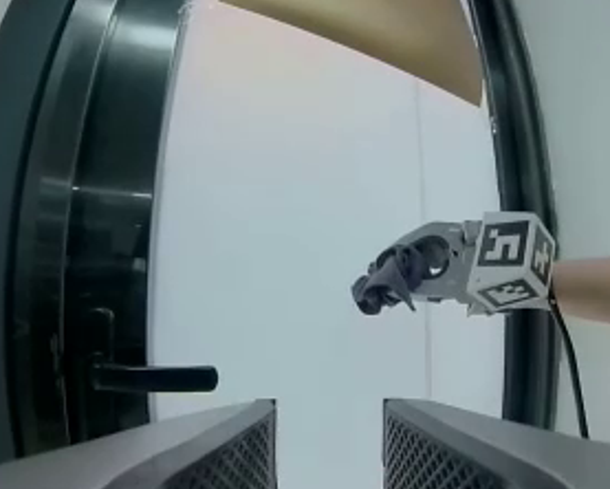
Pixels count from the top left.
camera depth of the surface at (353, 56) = 50.9 cm
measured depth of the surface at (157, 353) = 33.6 cm
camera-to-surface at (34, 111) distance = 25.4 cm
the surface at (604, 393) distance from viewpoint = 53.5 cm
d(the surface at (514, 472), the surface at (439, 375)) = 53.5 cm
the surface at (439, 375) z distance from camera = 52.6 cm
